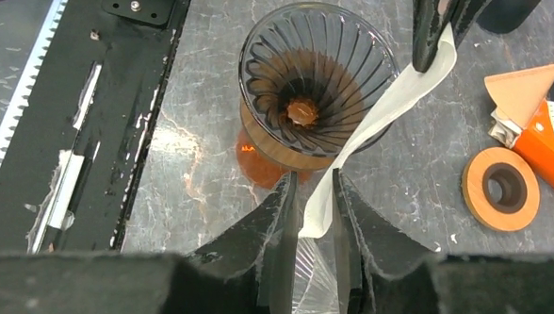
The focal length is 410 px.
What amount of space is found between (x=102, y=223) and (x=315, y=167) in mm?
227

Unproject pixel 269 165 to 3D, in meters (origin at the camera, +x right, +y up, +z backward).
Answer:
(-0.006, -0.009, -0.444)

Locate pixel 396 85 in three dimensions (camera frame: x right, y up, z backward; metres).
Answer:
(0.054, 0.032, -0.179)

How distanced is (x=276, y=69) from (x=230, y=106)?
170 mm

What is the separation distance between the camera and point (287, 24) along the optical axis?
0.273 metres

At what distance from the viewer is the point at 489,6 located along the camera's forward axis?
0.518 metres

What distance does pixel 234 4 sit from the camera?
48.5 centimetres

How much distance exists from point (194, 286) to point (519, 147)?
0.528 metres

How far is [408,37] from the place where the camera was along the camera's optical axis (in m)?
0.513

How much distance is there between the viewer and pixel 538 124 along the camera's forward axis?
453mm

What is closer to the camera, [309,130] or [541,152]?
[309,130]

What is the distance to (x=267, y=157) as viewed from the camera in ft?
1.015

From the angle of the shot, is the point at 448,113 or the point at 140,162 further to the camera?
the point at 448,113

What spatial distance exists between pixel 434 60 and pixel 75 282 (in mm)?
154

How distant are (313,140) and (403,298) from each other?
235mm

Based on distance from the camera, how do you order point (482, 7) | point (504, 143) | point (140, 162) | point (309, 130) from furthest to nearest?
point (504, 143) → point (140, 162) → point (309, 130) → point (482, 7)

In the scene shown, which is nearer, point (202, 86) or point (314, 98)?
point (314, 98)

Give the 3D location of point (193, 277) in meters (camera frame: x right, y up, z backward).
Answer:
(-0.008, -0.012, -0.041)

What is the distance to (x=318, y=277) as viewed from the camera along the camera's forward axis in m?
0.426

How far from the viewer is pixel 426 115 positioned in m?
0.491

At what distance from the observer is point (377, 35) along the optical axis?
0.277 m

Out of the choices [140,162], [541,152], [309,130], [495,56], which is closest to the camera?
[309,130]

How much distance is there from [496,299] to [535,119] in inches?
20.39
